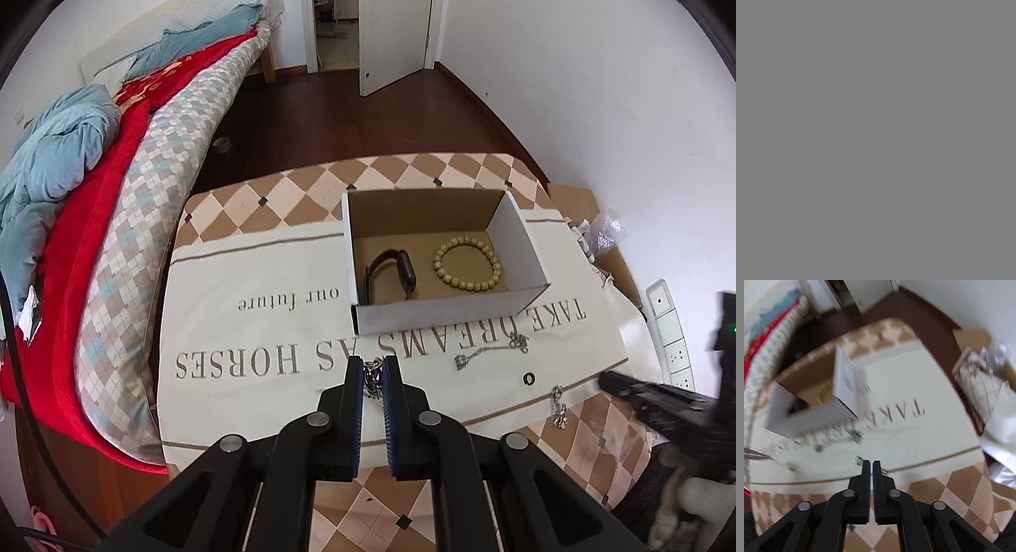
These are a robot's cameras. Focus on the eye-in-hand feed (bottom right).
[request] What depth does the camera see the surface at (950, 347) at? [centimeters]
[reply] 81.8 centimeters.
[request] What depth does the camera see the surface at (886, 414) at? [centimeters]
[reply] 23.3 centimeters.
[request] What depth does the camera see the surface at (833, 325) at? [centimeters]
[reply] 135.4 centimeters.
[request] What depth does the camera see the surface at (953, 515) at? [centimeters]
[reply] 5.1 centimeters.
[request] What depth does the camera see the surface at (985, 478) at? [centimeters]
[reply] 15.3 centimeters.
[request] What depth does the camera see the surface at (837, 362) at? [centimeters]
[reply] 21.3 centimeters.
